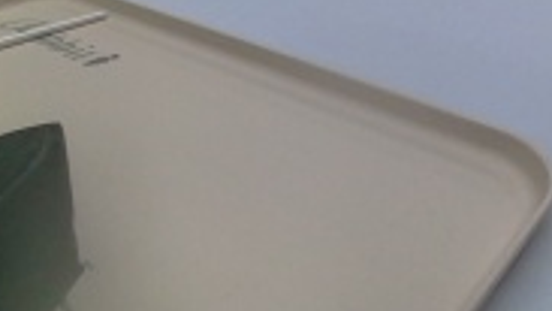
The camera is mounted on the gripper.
- Camera-to-tray located at [294, 194] range?
1. 896 millimetres 2. 1655 millimetres 3. 485 millimetres 4. 262 millimetres
- 4. 262 millimetres
- Which of pixel [254, 4] or pixel [493, 303] is the shorter distance from the camera?
1. pixel [254, 4] 2. pixel [493, 303]
- 2. pixel [493, 303]
- How far is pixel [444, 119] from me, looking through this camera?
1. 284 millimetres 2. 180 millimetres
- 1. 284 millimetres
- Tell me how far it is between pixel [490, 306] and the tray located at [294, 194].
1. 86 millimetres 2. 189 millimetres 3. 279 millimetres 4. 128 millimetres
- 1. 86 millimetres
- Can you measure pixel [254, 4] to pixel [493, 303]?
1. 907 millimetres 2. 1666 millimetres 3. 269 millimetres 4. 494 millimetres
- 3. 269 millimetres
- Please identify which of pixel [490, 306] and pixel [131, 149] is nearest the camera.
1. pixel [490, 306] 2. pixel [131, 149]
- 1. pixel [490, 306]
